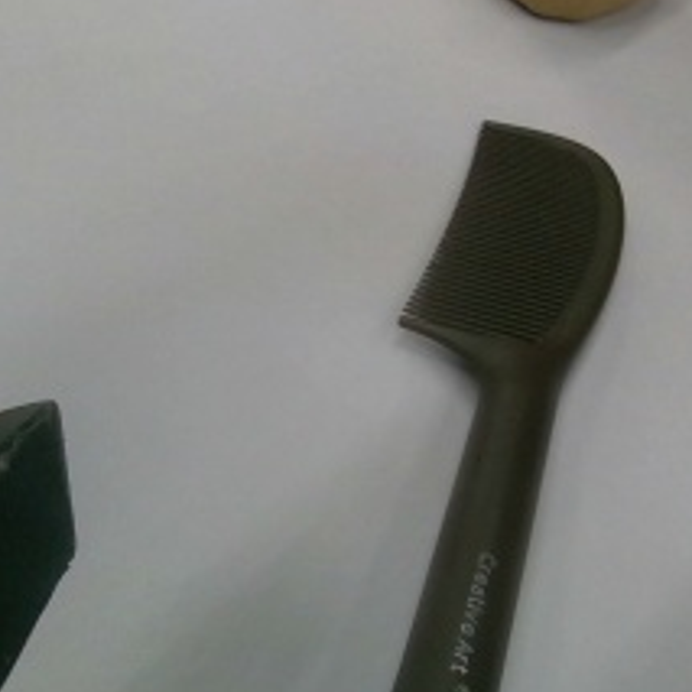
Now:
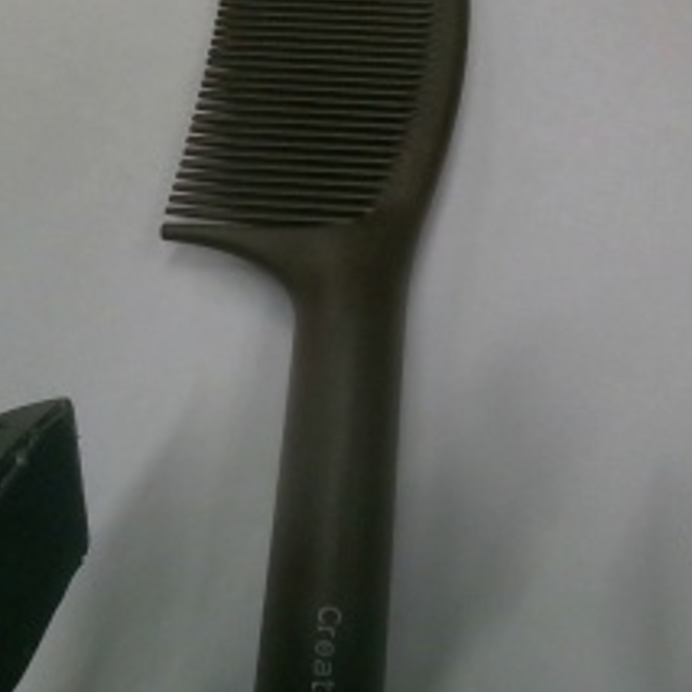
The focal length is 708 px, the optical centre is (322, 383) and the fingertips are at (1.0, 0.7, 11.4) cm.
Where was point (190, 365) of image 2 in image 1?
[396, 410]
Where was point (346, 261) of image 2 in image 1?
[518, 365]
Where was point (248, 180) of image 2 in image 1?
[459, 303]
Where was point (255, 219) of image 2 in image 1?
[460, 327]
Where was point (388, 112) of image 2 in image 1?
[561, 279]
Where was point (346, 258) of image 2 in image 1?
[519, 363]
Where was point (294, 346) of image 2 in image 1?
[474, 417]
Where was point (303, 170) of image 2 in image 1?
[499, 304]
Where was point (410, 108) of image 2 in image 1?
[577, 280]
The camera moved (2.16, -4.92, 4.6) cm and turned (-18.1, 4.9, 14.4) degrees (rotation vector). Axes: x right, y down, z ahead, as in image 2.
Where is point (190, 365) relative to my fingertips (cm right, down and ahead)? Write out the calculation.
Same point in image 1: (396, 410)
Lens distortion: small
Without the rotation = (396, 410) rotated by (18.1, -4.9, -14.4) degrees = (313, 171)
Parallax in y = 171 − 365 = -194 px
Pixels from centre = 171 − 383 = -212 px
Depth = (focal length × move down − pixels from centre × move ahead) / parallax = (708 × (-4.92) − (-212) × 4.6) / (-194) = (-3483.36 − (-975.2)) / (-194) = -2508.16 / (-194) = 12.9 cm
Right of the camera = (x − centre x) × depth / focal length = (190 − 322) × 12.9 / 708 = -2.4 cm
Down from the camera = (y − centre y) × depth / focal length = (365 − 383) × 12.9 / 708 = -0.3 cm
Offset = (right, down, depth) − fingertips = (-2.4, -0.3, 12.9) − (1.0, 0.7, 11.4) = (-3.4, -1.0, 1.5) cm
Between the fingers? no
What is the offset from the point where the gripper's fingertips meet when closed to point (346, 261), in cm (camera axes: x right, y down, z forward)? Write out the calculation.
Same point in image 1: (518, 365)
Lens distortion: small
Without the rotation = (518, 365) rotated by (18.1, -4.9, -14.4) degrees = (426, 92)
Parallax in y = 92 − 261 = -169 px
Pixels from centre = 92 − 383 = -291 px
Depth = (focal length × move down − pixels from centre × move ahead) / parallax = (708 × (-4.92) − (-291) × 4.6) / (-169) = (-3483.36 − (-1338.6)) / (-169) = -2144.76 / (-169) = 12.7 cm
Right of the camera = (x − centre x) × depth / focal length = (346 − 322) × 12.7 / 708 = 0.4 cm
Down from the camera = (y − centre y) × depth / focal length = (261 − 383) × 12.7 / 708 = -2.2 cm
Offset = (right, down, depth) − fingertips = (0.4, -2.2, 12.7) − (1.0, 0.7, 11.4) = (-0.6, -2.9, 1.3) cm
Between the fingers? no
